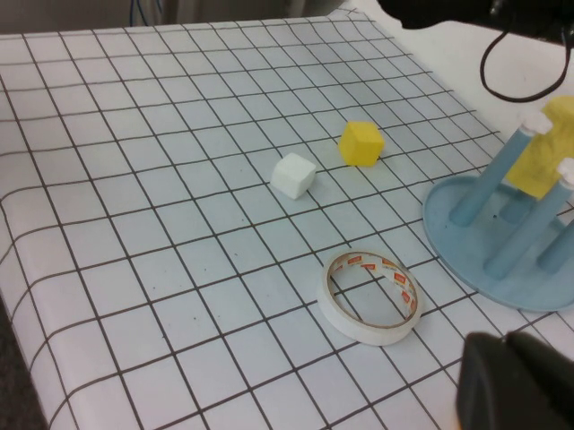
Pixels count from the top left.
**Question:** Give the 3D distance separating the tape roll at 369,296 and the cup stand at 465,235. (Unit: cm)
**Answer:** 14.6 cm

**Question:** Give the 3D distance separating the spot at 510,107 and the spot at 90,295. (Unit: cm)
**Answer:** 58.6 cm

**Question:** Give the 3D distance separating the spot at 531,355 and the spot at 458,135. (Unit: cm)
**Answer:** 63.5 cm

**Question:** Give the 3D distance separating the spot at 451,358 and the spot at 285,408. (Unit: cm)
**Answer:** 15.5 cm

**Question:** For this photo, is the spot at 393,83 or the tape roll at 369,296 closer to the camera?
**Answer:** the tape roll at 369,296

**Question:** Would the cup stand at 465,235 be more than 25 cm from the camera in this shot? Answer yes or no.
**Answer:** yes

